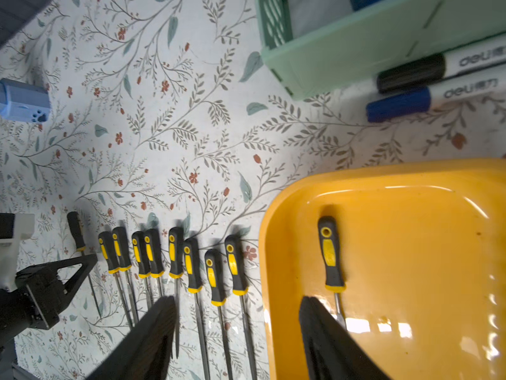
From the fingertips, the distance to the mint-green book organiser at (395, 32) comes to 15.9 cm.
